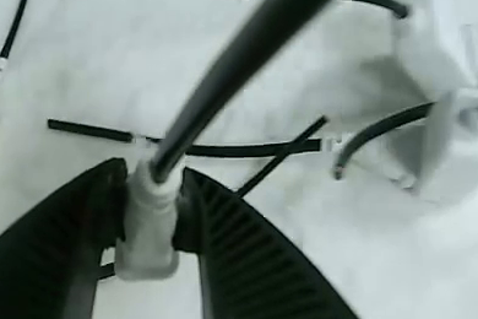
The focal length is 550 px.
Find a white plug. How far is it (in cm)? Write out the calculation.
Pixel: (146, 238)
Edges: (124, 219), (175, 222)
Size in the image = sqrt((175 - 124)**2 + (222 - 219)**2) = 51 px
Physical size ~ 1.2 cm
Distance = focal length * physical size / size in the image = 550 * 1.2 / 51 = 12.9 cm
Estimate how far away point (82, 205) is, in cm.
11.7
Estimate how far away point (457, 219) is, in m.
0.222
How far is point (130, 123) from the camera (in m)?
0.266
